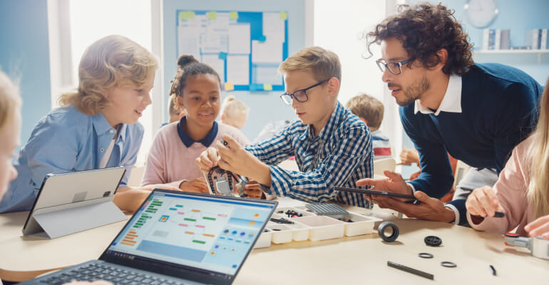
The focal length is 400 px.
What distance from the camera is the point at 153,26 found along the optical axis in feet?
13.7

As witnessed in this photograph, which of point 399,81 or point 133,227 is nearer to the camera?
point 133,227

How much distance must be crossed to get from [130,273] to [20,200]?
79cm

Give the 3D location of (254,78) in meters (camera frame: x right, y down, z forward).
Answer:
(-0.22, -0.69, 4.28)

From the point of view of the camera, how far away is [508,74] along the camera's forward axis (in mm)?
1482

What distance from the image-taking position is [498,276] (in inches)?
32.6

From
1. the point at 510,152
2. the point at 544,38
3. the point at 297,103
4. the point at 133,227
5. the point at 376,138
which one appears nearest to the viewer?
the point at 133,227

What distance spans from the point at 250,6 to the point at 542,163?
359 cm

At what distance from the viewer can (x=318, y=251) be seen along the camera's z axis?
968mm

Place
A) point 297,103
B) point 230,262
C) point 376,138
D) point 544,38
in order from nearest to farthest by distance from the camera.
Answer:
1. point 230,262
2. point 297,103
3. point 376,138
4. point 544,38

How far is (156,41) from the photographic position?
4.18 m

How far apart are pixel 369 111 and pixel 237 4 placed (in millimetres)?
2015

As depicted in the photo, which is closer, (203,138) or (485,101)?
(485,101)

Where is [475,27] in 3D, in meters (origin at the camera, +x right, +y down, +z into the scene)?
(2.14, -1.23, 4.27)

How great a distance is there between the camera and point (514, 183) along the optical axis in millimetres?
1221

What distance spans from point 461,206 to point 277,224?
26.9 inches

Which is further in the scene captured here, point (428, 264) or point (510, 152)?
point (510, 152)

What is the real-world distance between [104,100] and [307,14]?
3126 mm

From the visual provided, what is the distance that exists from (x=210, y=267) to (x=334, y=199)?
93 cm

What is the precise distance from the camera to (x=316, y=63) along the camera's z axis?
70.2 inches

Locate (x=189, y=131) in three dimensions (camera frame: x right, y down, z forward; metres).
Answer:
(-0.44, -0.06, 2.06)

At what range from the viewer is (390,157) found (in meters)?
3.04

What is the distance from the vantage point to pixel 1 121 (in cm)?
60
